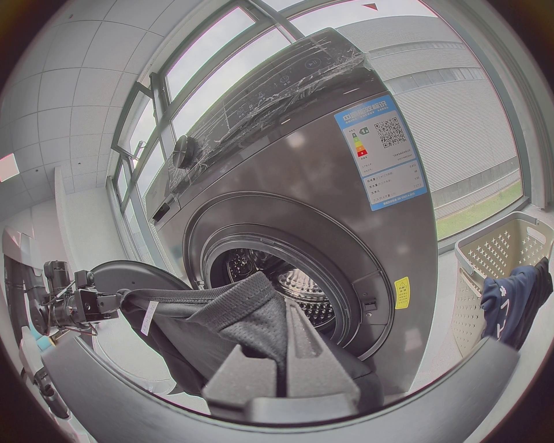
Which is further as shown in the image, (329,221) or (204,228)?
(204,228)

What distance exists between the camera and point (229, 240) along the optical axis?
24.8cm

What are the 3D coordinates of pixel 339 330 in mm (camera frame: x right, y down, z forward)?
(105, 188, 209)

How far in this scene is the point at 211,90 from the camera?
1.004 m

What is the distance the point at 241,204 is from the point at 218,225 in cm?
7.1

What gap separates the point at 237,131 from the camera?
17.1 centimetres

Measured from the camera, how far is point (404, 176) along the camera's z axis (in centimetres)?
12.1

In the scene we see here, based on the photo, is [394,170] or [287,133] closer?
[394,170]

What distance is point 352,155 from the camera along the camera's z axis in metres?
0.137

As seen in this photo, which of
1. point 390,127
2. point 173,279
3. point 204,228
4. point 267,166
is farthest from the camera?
point 173,279

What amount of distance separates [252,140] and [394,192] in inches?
6.84

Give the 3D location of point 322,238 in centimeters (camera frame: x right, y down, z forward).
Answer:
(5.5, 2.1, 18.3)

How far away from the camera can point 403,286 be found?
0.146m

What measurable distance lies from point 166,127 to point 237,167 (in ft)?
6.016

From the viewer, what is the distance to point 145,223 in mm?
1963

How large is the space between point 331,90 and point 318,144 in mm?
62

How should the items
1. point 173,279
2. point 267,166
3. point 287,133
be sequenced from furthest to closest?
point 173,279
point 267,166
point 287,133

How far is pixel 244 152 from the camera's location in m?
0.183

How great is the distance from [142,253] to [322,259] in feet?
11.606

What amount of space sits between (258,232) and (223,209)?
0.070m

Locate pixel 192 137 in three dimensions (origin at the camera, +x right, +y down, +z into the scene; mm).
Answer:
(-147, -143, 215)

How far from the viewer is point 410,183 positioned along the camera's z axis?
120 mm

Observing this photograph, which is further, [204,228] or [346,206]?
[204,228]
